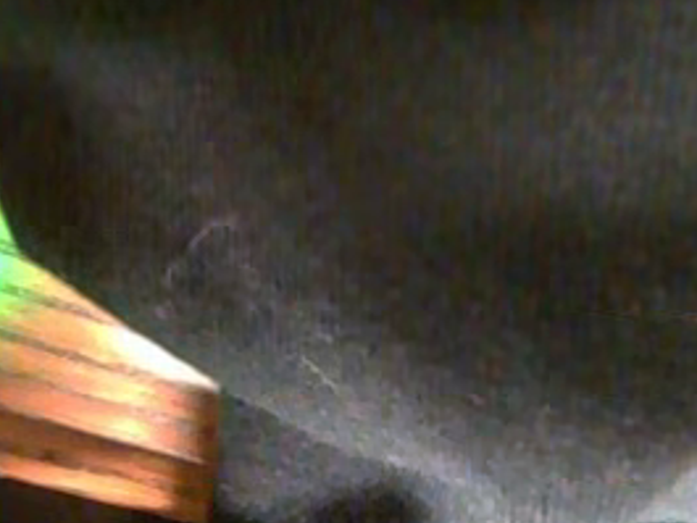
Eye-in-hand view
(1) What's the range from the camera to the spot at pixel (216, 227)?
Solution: 7 cm
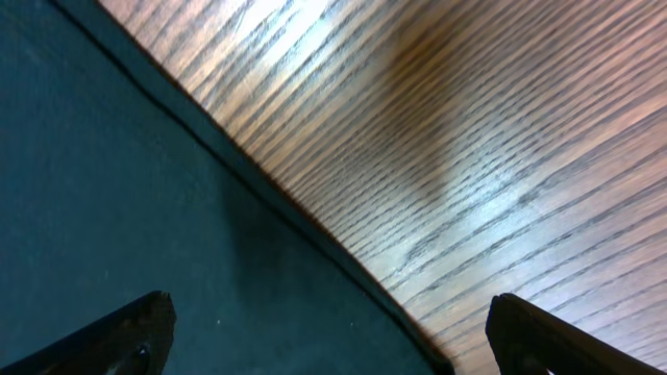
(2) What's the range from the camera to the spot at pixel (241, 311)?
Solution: 16 cm
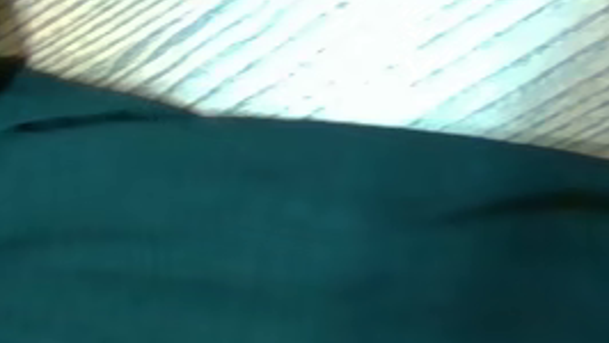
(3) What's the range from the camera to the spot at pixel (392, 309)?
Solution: 30 cm
